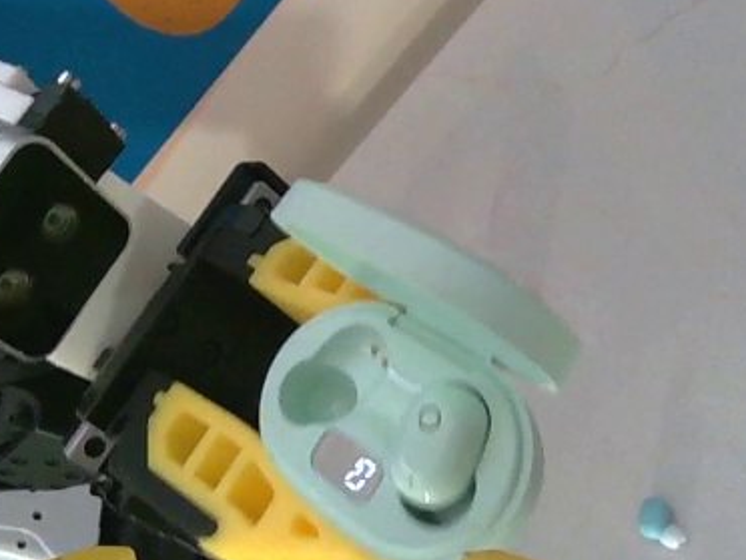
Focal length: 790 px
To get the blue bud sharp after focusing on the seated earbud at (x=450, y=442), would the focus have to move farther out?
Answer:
Yes.
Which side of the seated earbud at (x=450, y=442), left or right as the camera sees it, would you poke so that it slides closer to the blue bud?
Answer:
Left.
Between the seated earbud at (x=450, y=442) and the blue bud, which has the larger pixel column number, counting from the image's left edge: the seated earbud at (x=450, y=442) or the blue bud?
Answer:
The blue bud.
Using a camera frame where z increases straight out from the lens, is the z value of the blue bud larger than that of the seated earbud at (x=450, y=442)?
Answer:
Yes.
